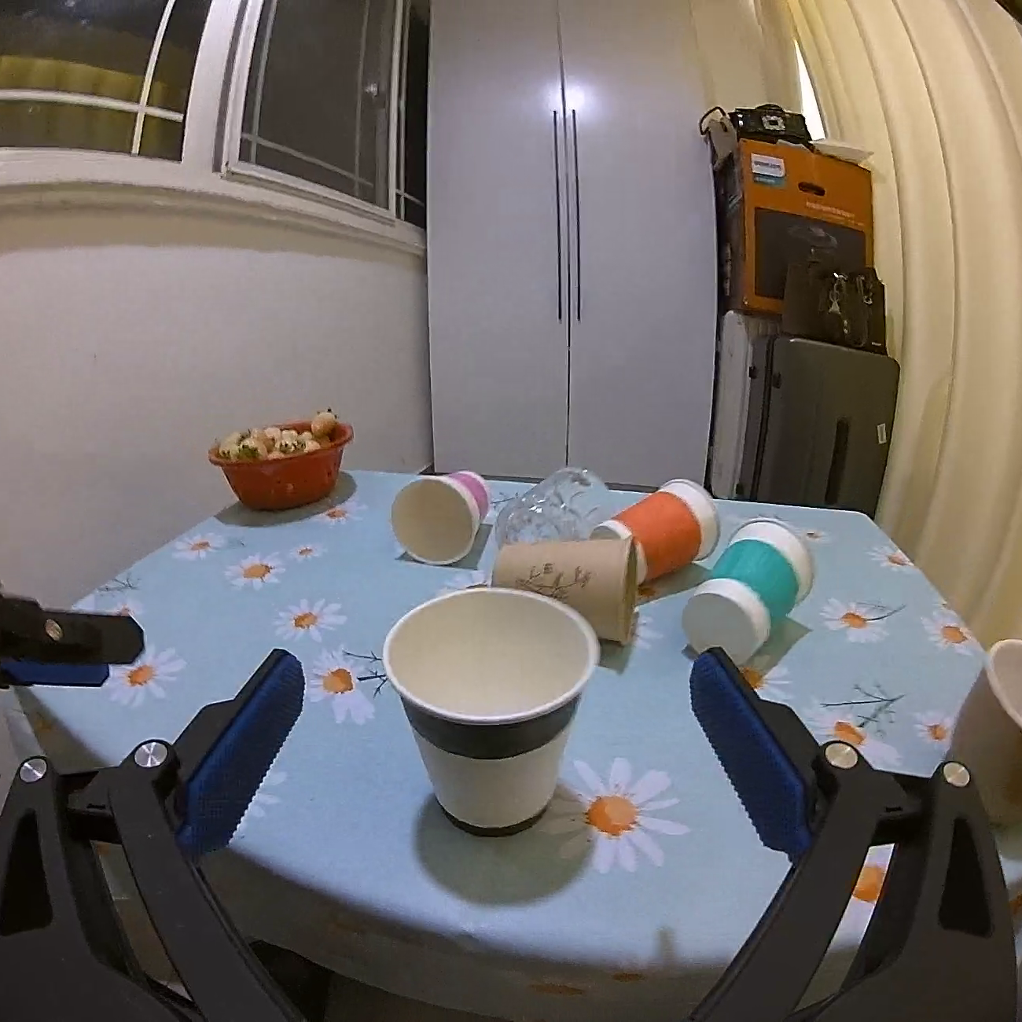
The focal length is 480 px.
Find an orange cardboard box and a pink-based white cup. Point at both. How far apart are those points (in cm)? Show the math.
Orange cardboard box: pixel (789, 204), depth ≈ 93.7 cm
Pink-based white cup: pixel (435, 516), depth ≈ 39.9 cm
Difference in the image plane ≈ 124.6 cm
Depth difference = 93.7 − 39.9 = 53.8 cm
Total distance = √(difference in the image plane² + depth difference²) = √(124.6² + 53.8²) = 135.7 cm
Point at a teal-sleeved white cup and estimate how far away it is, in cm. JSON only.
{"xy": [763, 572], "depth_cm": 26.6}
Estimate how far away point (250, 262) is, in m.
0.795
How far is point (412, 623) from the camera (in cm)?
18.2
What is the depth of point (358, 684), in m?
0.271
